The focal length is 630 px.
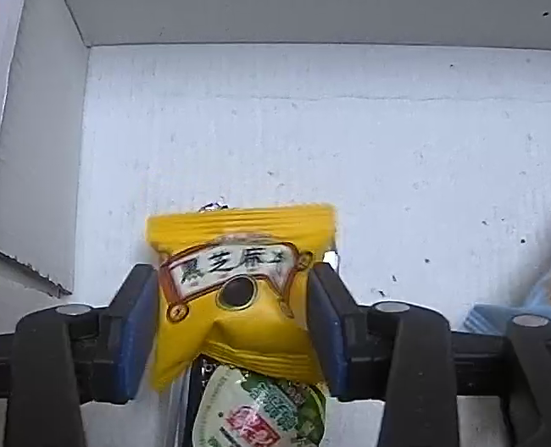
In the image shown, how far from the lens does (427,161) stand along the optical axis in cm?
23.0

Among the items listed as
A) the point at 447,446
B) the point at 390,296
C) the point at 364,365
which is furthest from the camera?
the point at 390,296

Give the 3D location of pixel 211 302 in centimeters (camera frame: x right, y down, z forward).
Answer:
(-1.7, 2.2, 17.2)

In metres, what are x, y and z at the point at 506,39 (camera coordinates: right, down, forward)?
(0.093, -0.071, 0.234)

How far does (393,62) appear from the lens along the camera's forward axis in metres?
0.238

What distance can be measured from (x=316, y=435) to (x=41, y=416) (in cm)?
11.8

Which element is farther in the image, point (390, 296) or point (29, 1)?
point (390, 296)

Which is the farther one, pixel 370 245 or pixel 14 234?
pixel 370 245

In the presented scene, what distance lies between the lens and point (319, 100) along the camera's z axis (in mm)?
234

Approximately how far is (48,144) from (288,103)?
91 millimetres

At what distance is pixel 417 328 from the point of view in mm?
100

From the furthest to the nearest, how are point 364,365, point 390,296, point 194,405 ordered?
point 390,296 → point 194,405 → point 364,365

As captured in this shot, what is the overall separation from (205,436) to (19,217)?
0.080m

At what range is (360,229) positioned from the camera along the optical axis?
8.81 inches

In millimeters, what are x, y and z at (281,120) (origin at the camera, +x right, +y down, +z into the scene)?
(2, -38, 232)

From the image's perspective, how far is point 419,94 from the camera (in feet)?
0.774

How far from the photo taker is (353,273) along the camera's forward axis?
0.723ft

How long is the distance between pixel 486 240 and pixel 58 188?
0.151m

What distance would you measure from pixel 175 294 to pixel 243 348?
0.079ft

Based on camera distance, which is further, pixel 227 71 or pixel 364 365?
pixel 227 71

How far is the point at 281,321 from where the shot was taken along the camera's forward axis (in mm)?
168

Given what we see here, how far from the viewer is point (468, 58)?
0.786 ft
